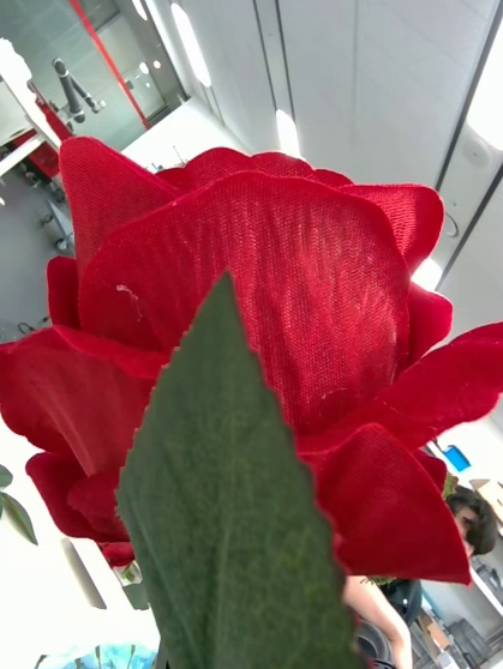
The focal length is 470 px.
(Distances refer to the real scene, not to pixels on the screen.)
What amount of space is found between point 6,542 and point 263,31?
4670mm

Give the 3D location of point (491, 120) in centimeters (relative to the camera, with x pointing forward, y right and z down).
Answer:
(266.1, 134.0, -119.9)

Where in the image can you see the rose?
(251,350)

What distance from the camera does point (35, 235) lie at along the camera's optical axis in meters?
4.456

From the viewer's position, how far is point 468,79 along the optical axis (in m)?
2.628

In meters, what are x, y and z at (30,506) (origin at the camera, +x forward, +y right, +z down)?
(0.572, -0.275, 0.215)

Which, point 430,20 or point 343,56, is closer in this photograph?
point 430,20

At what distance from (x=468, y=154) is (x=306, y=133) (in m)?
2.016

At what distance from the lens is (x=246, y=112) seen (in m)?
5.559

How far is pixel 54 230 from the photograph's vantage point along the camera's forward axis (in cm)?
527.0

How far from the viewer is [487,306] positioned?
12.587 ft

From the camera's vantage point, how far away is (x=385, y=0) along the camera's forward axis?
109.19 inches

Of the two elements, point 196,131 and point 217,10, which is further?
point 196,131

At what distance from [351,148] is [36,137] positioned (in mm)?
2670

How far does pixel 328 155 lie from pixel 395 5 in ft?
5.906

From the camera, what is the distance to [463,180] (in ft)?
10.381

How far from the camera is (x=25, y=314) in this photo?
3.077m

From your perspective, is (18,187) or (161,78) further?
(161,78)
